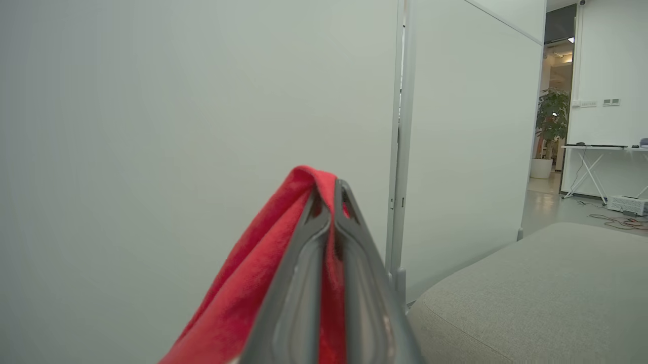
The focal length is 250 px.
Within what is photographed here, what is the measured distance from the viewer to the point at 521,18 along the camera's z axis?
1052 millimetres

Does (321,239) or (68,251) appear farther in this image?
(68,251)

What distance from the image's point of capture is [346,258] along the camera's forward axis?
0.236 feet

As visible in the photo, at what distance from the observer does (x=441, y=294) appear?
55.9 centimetres

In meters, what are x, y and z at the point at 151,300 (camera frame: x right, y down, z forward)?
(-0.353, 0.259, 0.491)

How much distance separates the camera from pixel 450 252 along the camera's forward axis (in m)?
1.01

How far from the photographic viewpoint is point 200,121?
19.22 inches

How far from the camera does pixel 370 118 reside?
0.72 m

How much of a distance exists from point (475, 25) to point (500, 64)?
23.3 cm

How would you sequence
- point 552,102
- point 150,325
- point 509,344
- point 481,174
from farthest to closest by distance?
point 552,102 → point 481,174 → point 150,325 → point 509,344

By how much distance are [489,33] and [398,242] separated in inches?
35.12

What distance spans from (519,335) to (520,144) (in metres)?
1.07

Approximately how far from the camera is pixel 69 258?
0.41 m

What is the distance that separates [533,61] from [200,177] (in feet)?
5.01

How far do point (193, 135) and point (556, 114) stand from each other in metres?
5.76

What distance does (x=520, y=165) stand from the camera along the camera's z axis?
1213 millimetres

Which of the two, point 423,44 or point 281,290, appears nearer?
point 281,290

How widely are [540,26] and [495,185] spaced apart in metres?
0.83

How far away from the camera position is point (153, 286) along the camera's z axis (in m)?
0.49

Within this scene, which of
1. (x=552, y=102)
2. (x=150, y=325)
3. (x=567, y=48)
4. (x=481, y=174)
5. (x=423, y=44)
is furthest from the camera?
(x=552, y=102)

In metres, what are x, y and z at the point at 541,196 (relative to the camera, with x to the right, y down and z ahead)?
(3.074, 0.312, 3.389)

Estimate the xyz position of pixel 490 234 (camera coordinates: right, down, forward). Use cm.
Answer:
(78.7, 28.4, 115.2)

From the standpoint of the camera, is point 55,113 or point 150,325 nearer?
point 55,113
